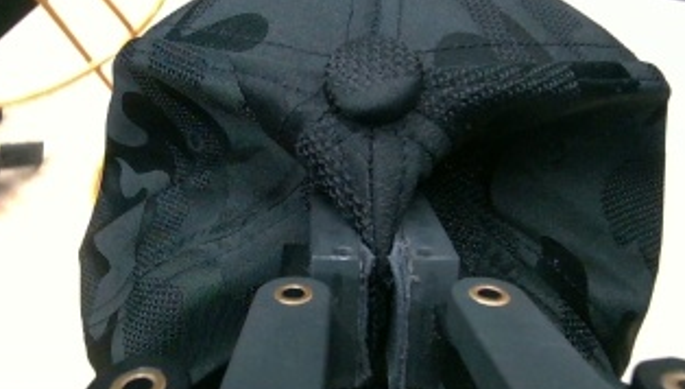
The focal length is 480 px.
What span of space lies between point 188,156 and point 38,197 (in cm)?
40.5

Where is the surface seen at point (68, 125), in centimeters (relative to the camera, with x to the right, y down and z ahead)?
(-28.6, -7.2, 48.1)

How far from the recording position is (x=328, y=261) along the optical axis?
0.265 ft

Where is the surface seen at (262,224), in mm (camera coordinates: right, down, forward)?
(-18, 6, 105)

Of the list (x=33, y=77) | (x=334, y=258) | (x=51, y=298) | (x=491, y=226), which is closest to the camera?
(x=334, y=258)

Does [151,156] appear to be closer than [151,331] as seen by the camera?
No

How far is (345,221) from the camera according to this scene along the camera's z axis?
90 mm

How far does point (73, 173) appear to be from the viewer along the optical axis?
0.45 m

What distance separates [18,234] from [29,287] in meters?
0.06

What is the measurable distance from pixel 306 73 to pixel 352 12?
0.074 ft

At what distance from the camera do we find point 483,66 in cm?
9.5

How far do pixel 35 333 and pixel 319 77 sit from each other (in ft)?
1.27

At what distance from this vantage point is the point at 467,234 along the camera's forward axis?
108 millimetres

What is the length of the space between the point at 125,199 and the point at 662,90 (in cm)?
13.6

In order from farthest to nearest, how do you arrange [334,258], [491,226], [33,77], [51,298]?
[33,77] → [51,298] → [491,226] → [334,258]

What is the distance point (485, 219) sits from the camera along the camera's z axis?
0.11 metres

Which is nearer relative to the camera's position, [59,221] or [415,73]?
[415,73]

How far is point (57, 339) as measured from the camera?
36.3cm

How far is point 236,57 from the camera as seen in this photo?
0.10 meters

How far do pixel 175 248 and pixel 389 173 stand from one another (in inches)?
2.23

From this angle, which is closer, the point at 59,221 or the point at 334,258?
the point at 334,258

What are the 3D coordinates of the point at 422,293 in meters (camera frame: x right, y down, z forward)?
(0.013, 0.017, 0.081)

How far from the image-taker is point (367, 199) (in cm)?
8.8
